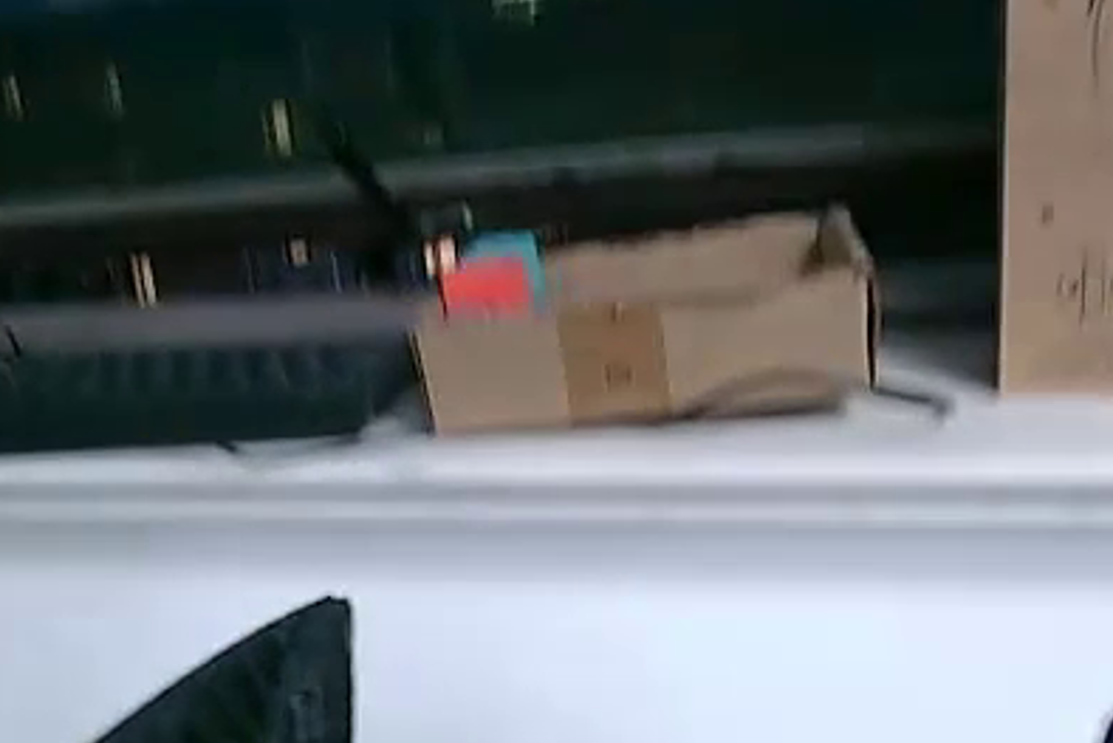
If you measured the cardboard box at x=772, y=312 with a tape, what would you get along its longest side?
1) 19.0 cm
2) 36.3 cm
1) 19.0 cm
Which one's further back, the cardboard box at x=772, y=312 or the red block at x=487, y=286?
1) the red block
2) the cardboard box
1) the red block
